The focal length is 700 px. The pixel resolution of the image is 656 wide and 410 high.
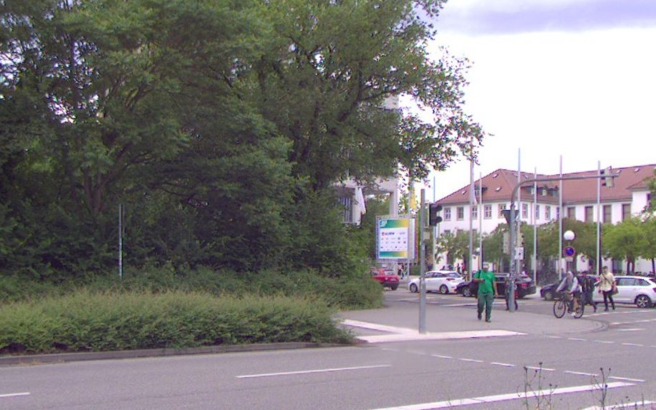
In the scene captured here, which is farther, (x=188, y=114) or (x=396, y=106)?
(x=396, y=106)

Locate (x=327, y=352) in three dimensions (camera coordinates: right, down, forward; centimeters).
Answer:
(-3, 253, 1254)

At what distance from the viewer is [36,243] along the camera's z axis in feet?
60.8

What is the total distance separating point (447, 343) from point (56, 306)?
7.63 m

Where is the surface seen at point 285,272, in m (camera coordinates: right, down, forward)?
(-1.44, 2.11, 22.83)

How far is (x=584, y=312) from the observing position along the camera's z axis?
26.7 m

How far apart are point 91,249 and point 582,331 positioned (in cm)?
1328

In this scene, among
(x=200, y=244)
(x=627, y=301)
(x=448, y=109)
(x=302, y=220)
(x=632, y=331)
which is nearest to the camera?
(x=632, y=331)

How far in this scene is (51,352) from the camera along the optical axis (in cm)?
1124

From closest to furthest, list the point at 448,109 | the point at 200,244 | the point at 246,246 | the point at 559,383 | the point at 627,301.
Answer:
1. the point at 559,383
2. the point at 200,244
3. the point at 246,246
4. the point at 448,109
5. the point at 627,301

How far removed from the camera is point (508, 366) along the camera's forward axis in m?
11.2

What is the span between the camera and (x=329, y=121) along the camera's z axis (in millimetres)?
33458

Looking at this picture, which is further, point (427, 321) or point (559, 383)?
point (427, 321)

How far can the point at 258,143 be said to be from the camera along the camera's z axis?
25186mm

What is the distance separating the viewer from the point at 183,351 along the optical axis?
12.3 metres

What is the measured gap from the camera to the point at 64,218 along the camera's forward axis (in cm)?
1938

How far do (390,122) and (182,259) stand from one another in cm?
1984

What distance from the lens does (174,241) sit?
2106cm

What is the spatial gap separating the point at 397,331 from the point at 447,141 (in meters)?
17.0

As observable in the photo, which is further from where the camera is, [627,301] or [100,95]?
[627,301]

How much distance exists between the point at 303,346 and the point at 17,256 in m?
9.58

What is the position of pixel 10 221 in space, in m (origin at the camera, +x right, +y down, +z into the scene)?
(-8.64, 0.38, 18.12)

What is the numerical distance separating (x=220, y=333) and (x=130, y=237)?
8.02 meters
